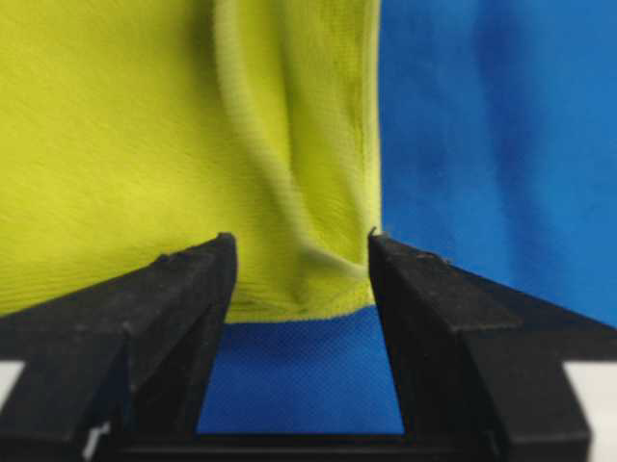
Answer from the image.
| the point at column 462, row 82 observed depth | 207 mm |
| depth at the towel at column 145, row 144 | 195 mm |
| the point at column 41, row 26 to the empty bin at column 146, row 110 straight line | Not found |
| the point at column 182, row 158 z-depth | 194 mm |
